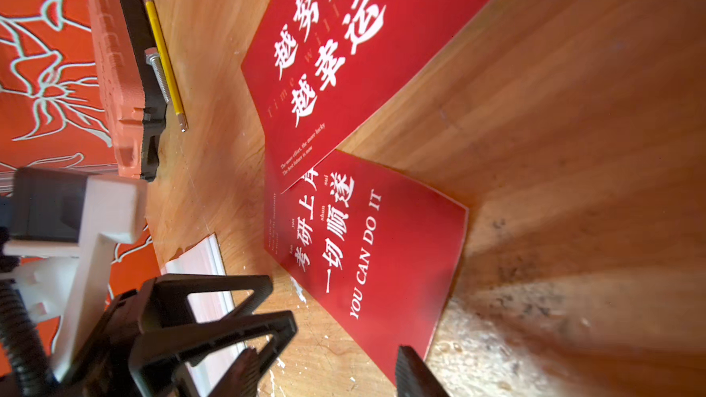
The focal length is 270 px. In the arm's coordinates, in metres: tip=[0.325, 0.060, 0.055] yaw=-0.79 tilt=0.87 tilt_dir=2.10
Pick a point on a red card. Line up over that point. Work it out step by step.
Red card: at (364, 232)
Spot straight below the gripper: (400, 312)
Offset right in the picture ≈ -0.023 m
Offset up in the picture ≈ 0.030 m
Picture right, in the arm's axes = (cos(yaw), sin(yaw)) = (cos(-0.79), sin(-0.79)) = (0.704, -0.710)
Picture up, in the arm's axes = (-sin(yaw), cos(yaw)) = (0.710, 0.704)
Move = offset right * picture right + offset up * picture up = -0.023 * (0.704, -0.710) + 0.030 * (0.710, 0.704) = (0.005, 0.037) m
Goal = tip + move = (0.325, 0.060) + (0.005, 0.037) = (0.330, 0.097) m
Distance to move = sqrt(0.005^2 + 0.037^2) = 0.037 m
Lined up to begin with (within 0.02 m)? 0.037 >= 0.02, so no
